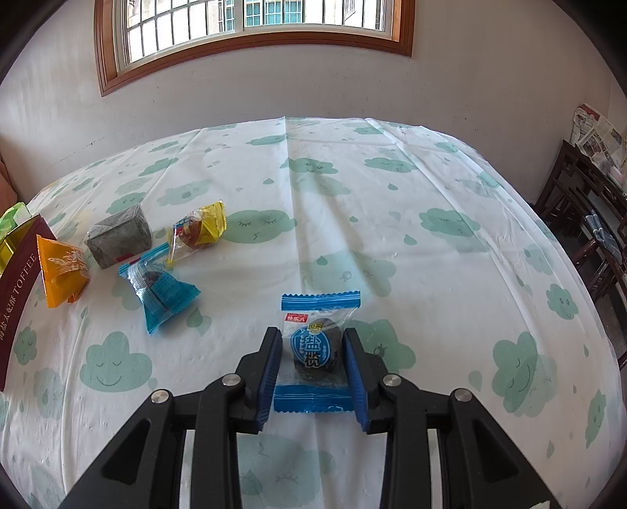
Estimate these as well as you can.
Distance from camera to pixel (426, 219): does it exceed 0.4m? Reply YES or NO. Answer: NO.
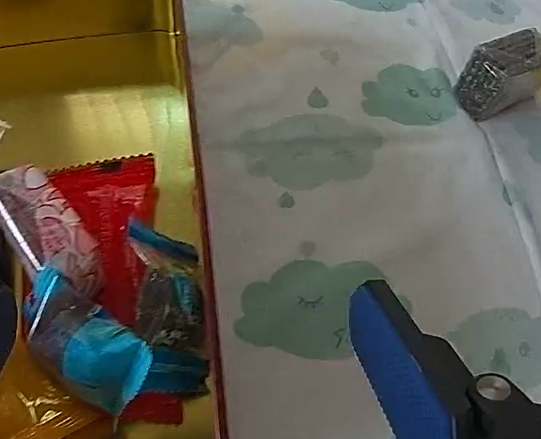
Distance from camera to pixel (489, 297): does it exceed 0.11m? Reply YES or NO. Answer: YES.
